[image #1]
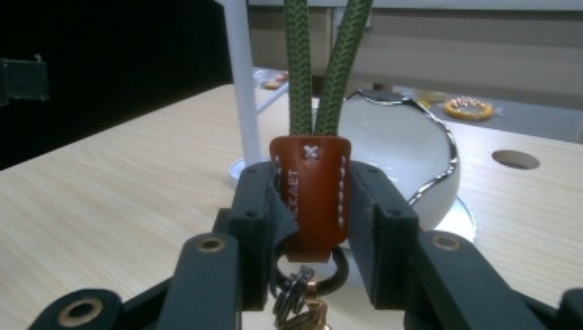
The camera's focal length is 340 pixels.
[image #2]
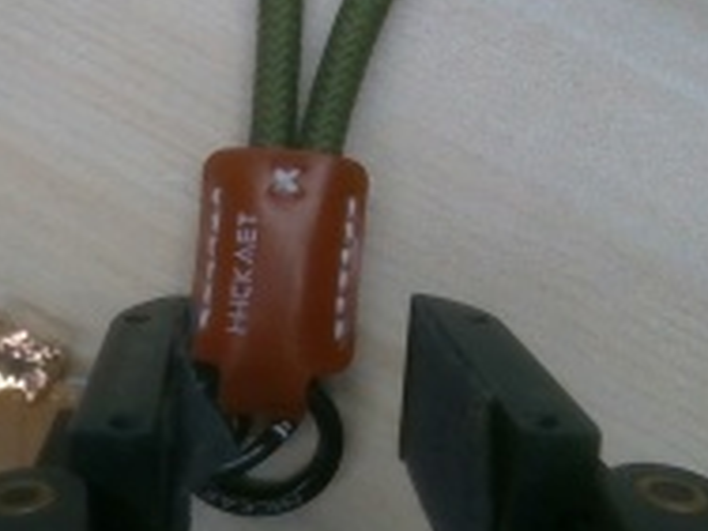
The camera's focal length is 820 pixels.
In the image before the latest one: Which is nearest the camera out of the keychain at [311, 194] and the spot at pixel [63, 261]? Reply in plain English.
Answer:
Depth-wise, of the keychain at [311, 194] and the spot at pixel [63, 261], the nearer is the keychain at [311, 194].
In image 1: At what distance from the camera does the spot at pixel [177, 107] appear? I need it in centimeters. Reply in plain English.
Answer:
As far as I can tell, the spot at pixel [177, 107] is 58.4 cm from the camera.
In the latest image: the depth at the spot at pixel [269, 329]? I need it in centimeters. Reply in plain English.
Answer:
Seen from the camera, the spot at pixel [269, 329] lies at a depth of 12.4 cm.
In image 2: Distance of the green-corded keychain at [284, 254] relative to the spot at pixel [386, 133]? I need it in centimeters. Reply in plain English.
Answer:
Straight-line distance, the spot at pixel [386, 133] to the green-corded keychain at [284, 254]: 2.9 cm.
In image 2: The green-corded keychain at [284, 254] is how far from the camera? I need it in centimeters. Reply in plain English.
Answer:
The distance between the lens and the green-corded keychain at [284, 254] is 12.3 cm.
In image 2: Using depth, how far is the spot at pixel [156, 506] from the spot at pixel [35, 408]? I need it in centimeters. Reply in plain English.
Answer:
Measured point to point, the spot at pixel [156, 506] and the spot at pixel [35, 408] are 7.2 cm apart.
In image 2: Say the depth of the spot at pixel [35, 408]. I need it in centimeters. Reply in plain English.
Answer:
The camera sees the spot at pixel [35, 408] at a depth of 13.2 cm.
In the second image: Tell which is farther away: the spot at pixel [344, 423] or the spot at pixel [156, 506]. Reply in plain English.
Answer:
Out of the spot at pixel [344, 423] and the spot at pixel [156, 506], the one further from the camera is the spot at pixel [344, 423].
